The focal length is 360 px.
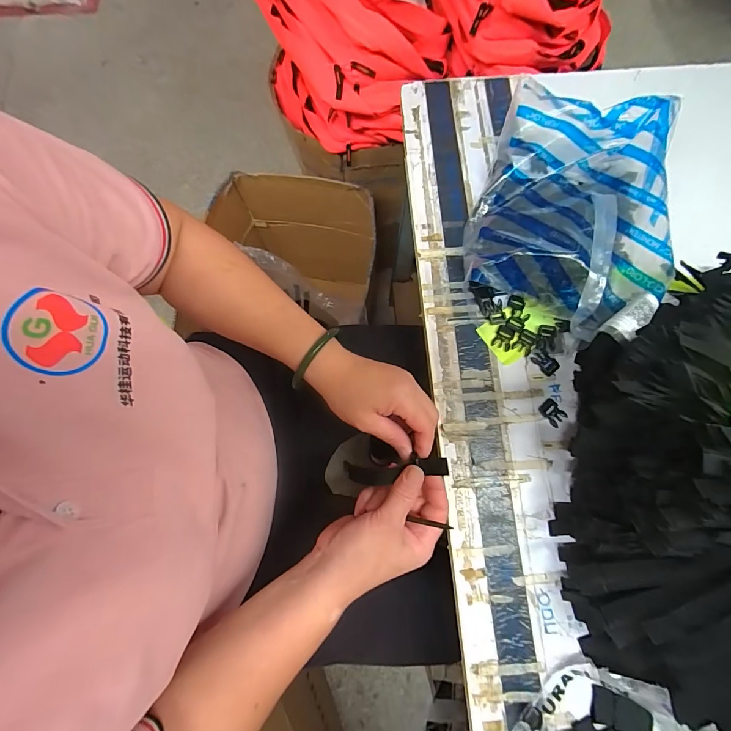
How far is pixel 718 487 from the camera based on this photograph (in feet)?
0.87

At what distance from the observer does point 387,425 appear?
325 millimetres

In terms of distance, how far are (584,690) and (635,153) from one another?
571mm

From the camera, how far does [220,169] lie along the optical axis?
1559 mm

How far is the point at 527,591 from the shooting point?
1.242ft

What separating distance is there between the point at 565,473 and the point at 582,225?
0.28m

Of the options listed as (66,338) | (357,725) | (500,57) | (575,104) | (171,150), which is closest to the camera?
(66,338)

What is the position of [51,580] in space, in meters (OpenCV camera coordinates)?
(-0.146, 0.100, 0.167)

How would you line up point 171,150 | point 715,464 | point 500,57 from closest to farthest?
point 715,464 → point 500,57 → point 171,150

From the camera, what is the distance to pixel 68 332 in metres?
0.19

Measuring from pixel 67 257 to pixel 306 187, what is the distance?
0.80m

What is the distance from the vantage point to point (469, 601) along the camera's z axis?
0.38 metres

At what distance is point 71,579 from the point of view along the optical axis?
17.4 cm

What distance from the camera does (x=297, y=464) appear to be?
477mm

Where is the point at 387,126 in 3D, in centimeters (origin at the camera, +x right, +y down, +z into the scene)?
(4.9, -52.1, 78.2)

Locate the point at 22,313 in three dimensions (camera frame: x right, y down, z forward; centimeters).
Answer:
(-16.1, -2.4, 16.8)

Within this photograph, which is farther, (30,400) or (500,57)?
(500,57)

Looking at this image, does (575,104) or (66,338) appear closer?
(66,338)

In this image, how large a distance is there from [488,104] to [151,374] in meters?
0.64

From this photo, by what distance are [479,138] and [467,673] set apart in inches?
26.75

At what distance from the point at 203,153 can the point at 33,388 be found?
1.85 metres

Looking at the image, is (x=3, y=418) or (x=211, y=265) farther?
(x=211, y=265)

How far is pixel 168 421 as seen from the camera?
23.8 cm
